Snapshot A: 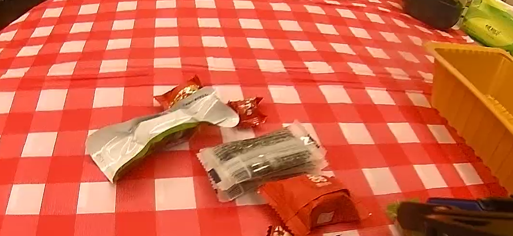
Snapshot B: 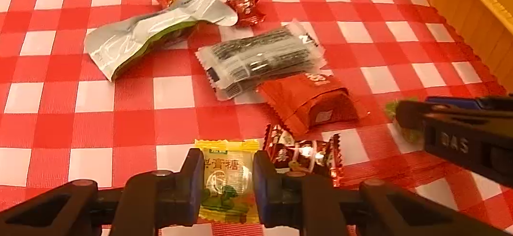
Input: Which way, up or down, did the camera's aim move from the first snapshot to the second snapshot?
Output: down
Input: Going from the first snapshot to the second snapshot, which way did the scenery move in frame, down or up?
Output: up
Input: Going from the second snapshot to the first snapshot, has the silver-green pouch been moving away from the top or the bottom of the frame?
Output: the top
